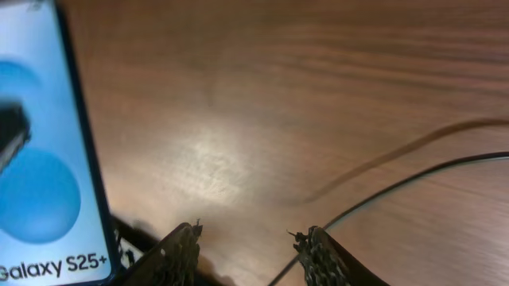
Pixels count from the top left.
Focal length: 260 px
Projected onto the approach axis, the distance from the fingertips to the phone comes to 3.7 cm.
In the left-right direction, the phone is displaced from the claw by 11.3 cm left.
